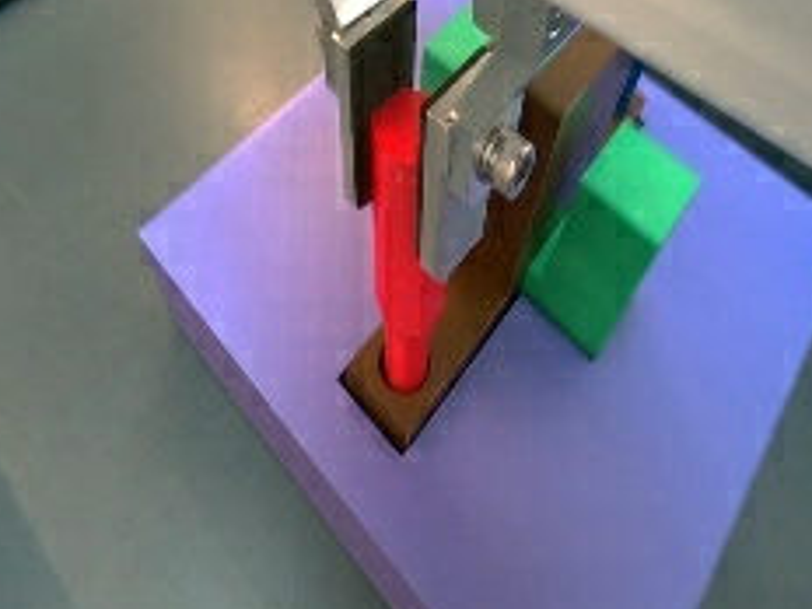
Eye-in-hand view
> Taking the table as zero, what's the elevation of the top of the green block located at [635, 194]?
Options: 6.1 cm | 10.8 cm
10.8 cm
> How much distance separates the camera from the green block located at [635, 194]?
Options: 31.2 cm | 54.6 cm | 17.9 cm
17.9 cm
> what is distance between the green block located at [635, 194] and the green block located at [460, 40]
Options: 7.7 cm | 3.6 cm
7.7 cm
